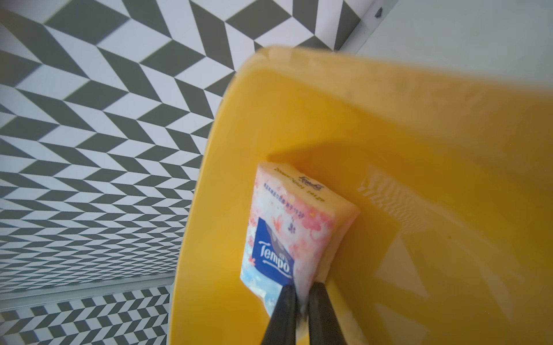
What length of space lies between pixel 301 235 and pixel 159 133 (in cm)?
18.3

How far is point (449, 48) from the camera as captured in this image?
8.3cm

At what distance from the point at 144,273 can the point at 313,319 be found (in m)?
0.671

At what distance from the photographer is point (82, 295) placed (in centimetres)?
52.5

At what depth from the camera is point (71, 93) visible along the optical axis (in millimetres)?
142

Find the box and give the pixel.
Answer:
(209, 239)

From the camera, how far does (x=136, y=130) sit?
7.18 inches

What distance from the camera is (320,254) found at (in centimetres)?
7.8

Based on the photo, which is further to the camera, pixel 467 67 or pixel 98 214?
pixel 98 214

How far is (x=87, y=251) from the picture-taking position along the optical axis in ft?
1.239

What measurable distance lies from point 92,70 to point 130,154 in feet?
0.312

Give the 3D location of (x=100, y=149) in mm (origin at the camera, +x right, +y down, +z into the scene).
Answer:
(-183, -26, 192)

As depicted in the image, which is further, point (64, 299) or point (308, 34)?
point (64, 299)

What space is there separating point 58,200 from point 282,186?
0.314 meters

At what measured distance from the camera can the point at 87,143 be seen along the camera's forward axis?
0.602ft

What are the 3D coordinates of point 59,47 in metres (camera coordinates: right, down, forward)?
(-0.133, -0.072, 0.115)

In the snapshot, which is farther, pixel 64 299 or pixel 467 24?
pixel 64 299

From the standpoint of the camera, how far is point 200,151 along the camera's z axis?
22.5cm
